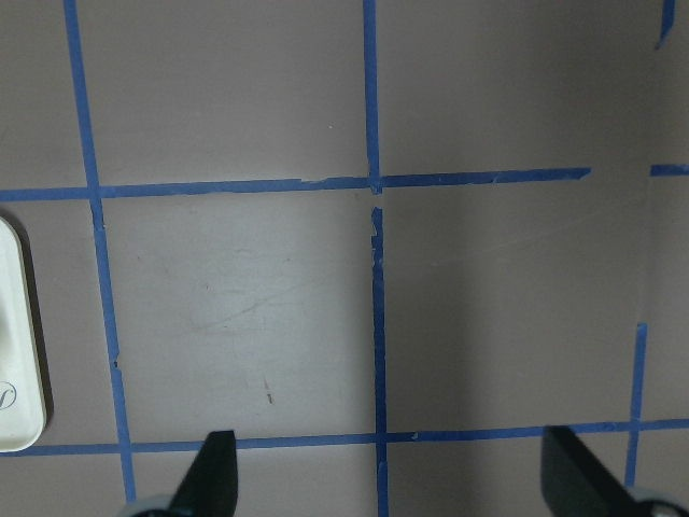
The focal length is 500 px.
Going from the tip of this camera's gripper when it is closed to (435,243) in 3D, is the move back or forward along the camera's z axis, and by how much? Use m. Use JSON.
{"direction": "forward", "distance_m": 0.278}

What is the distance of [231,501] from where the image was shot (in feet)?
0.462

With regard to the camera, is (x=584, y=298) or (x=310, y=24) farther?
(x=584, y=298)

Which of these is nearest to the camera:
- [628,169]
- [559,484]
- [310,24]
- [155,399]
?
[559,484]

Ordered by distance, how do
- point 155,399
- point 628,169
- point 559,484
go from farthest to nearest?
point 155,399, point 628,169, point 559,484

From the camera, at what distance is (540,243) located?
440 mm

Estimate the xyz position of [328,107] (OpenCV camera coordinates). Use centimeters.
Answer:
(-1.5, -12.7, 41.5)

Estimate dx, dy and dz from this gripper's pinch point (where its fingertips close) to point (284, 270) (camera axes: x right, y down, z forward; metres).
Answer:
(-0.068, -0.048, 0.280)

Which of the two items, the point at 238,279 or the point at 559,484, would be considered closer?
the point at 559,484

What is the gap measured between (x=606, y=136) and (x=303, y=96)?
0.259 m

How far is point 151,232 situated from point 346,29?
0.235 meters

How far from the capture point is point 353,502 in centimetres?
48.3

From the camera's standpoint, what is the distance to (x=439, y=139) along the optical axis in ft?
1.382

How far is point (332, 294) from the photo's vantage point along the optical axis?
1.460 feet

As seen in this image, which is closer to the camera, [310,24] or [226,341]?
[310,24]

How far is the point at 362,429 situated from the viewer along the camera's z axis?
18.48 inches

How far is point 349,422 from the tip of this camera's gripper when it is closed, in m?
0.322

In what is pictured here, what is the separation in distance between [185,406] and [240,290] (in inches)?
4.86

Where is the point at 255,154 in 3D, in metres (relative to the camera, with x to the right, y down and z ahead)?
(-0.077, -0.089, 0.421)

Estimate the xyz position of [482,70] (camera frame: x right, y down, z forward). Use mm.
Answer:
(112, -157, 411)

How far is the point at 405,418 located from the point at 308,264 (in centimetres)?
17.2

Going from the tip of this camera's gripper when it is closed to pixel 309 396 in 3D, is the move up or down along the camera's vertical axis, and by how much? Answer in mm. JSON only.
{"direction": "down", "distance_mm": 69}

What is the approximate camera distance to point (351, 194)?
42.9 cm

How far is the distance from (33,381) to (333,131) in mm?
349

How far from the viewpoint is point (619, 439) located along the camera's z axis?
477 millimetres

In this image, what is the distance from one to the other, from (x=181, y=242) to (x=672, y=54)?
44.2cm

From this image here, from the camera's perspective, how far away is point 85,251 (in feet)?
1.422
